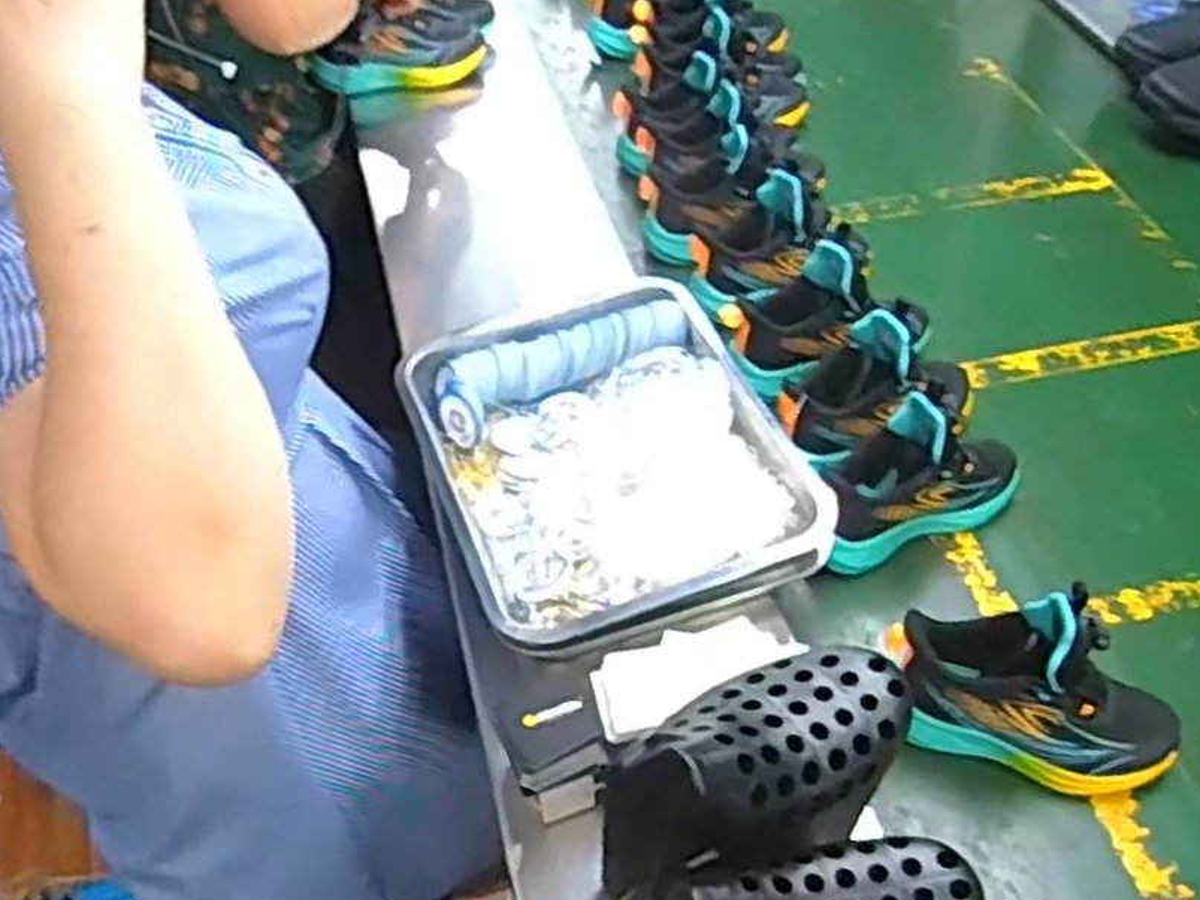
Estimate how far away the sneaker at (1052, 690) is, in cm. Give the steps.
Edge pixels: (907, 727), (1181, 727)
Real size across the line of sight: about 18.8 cm
Apparent size = 1181 - 907 = 274 px
Focal length: about 1110 px
Depth = focal length * real size / apparent size = 1110 * 18.8 / 274 = 76.2 cm
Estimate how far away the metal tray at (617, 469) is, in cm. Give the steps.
Edge pixels: (474, 587), (810, 463)
Real size across the line of sight: about 28.3 cm
Apparent size = sqrt((810 - 474)^2 + (587 - 463)^2) = 358 px
Depth = focal length * real size / apparent size = 1110 * 28.3 / 358 = 87.7 cm
